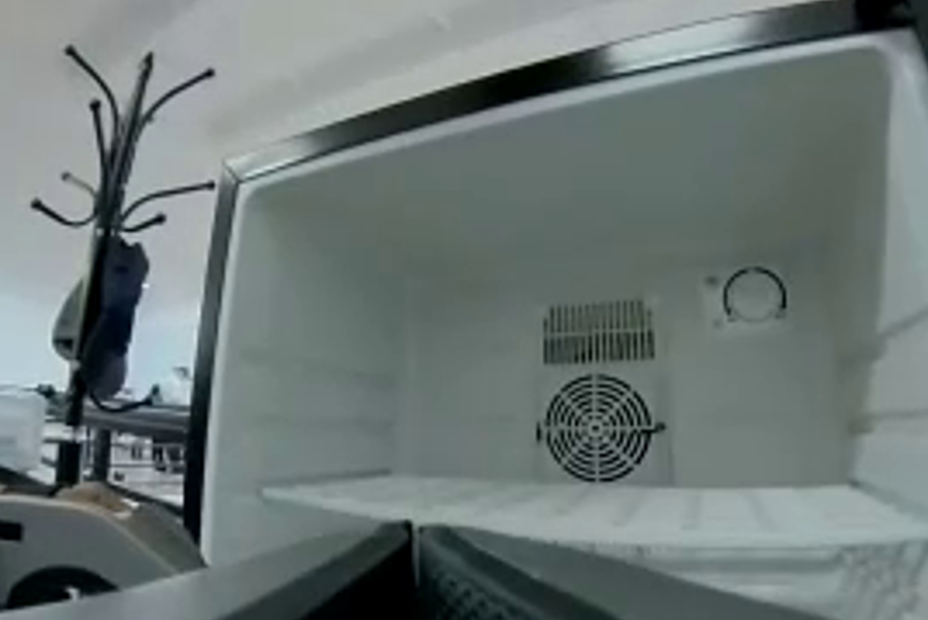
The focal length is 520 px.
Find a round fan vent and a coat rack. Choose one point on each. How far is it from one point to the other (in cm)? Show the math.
Round fan vent: at (600, 427), depth: about 37.9 cm
Coat rack: at (109, 219), depth: about 94.0 cm
Offset across the image: about 76.8 cm
Depth offset = 94.0 - 37.9 = 56.1 cm
Straight-line distance = sqrt(offset across the image^2 + depth offset^2) = sqrt(76.8^2 + 56.1^2) = 95.1 cm
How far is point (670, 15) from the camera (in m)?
3.225
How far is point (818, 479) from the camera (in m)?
0.289
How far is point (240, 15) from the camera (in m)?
3.434
